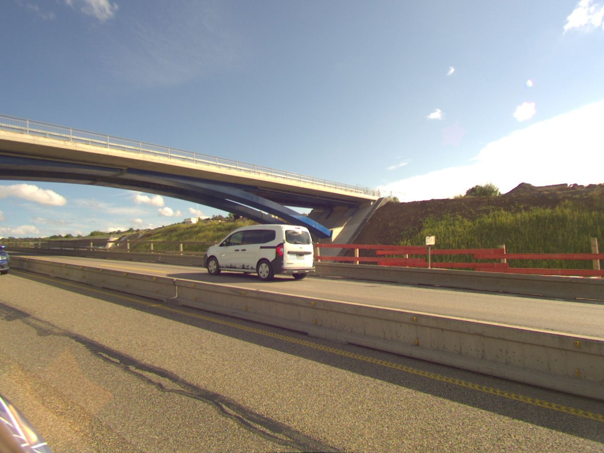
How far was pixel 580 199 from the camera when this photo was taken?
39.6m

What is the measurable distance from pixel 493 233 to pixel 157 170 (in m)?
34.3

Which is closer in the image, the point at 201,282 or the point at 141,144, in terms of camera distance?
the point at 201,282

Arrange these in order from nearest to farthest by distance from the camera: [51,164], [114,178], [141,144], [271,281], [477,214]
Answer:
[271,281] → [51,164] → [141,144] → [114,178] → [477,214]

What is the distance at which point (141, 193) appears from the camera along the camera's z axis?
40.1m

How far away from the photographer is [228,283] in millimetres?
11030

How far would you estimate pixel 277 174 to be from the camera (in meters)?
42.5

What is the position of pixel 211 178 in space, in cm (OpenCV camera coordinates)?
(-891, -461, 3716)

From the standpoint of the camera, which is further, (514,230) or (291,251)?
(514,230)

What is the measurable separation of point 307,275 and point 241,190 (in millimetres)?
31844

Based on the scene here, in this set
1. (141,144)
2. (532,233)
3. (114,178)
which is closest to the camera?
(141,144)

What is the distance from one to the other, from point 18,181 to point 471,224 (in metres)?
45.2

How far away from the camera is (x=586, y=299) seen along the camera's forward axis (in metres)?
8.70

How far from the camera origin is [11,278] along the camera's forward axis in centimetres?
1342

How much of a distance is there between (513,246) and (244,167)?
27990 mm

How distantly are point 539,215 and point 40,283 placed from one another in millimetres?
43391

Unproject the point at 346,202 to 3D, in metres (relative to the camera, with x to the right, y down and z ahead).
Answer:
(6.86, -3.49, 57.38)

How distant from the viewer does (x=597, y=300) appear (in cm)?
855

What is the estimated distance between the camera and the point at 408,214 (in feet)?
171

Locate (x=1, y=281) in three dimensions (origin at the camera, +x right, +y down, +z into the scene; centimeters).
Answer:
(-968, 173, 1229)

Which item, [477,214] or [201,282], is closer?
[201,282]

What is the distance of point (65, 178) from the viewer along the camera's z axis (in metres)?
32.9

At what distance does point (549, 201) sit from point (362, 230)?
73.5 feet
